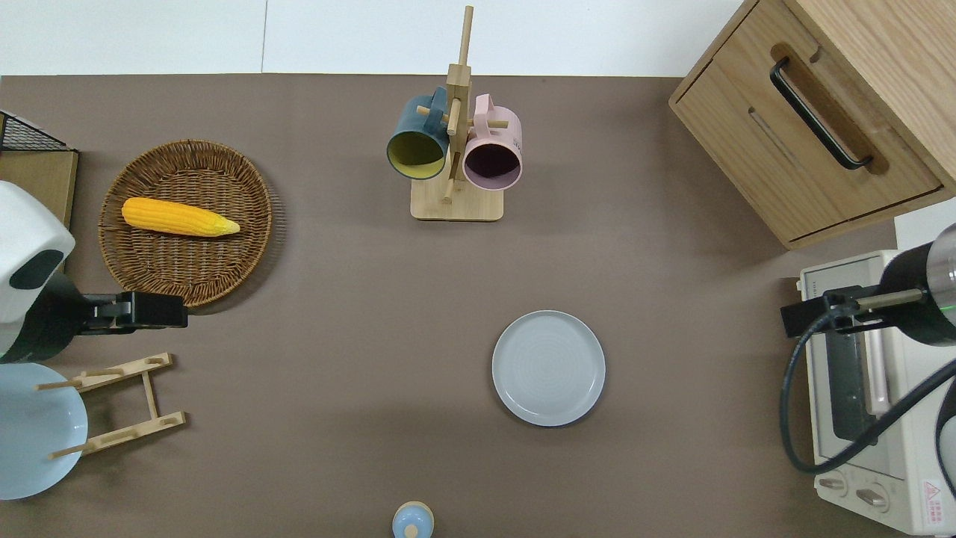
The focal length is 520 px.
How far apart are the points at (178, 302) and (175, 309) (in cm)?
0.6
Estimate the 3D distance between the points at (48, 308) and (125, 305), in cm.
5.1
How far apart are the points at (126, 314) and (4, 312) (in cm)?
8.7
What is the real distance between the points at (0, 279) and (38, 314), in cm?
5.3
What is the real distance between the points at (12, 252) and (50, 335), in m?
0.081
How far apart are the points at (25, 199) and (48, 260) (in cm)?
4.4
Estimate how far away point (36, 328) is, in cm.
36.1
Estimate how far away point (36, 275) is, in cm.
33.3
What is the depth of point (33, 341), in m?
0.363
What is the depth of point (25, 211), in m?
0.330
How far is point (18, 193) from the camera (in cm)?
33.7
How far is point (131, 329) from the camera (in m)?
0.446
